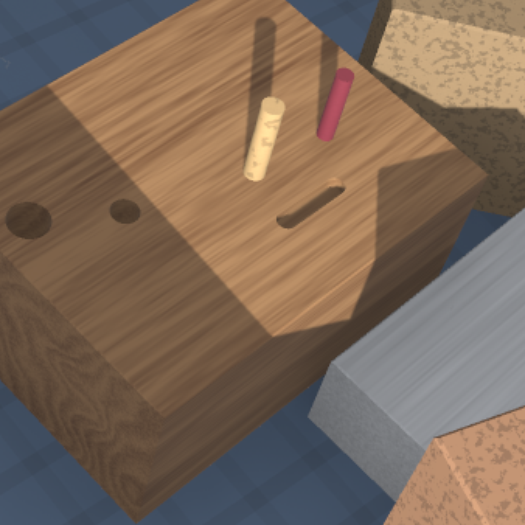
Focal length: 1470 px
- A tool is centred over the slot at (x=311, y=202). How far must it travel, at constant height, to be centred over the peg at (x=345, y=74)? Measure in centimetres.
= 2.5
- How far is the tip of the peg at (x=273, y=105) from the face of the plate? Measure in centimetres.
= 2.7
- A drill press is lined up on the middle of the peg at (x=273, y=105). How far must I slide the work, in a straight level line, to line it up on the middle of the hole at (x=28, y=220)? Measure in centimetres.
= 6.3
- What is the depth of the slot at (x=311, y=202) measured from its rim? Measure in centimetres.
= 0.4
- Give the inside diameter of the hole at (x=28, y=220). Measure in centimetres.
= 1.2
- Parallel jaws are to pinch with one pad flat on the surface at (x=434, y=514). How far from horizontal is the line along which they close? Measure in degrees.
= 0
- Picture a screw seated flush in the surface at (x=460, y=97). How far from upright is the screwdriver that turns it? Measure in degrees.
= 90
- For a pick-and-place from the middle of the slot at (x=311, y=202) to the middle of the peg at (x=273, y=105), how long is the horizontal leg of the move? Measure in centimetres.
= 1.8
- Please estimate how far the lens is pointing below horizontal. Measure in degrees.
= 53
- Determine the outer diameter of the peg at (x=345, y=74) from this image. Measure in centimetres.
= 0.5
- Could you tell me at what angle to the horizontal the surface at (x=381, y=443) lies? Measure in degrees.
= 90
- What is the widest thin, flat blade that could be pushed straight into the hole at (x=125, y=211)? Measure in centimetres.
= 0.8
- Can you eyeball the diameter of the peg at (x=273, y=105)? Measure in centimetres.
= 0.6
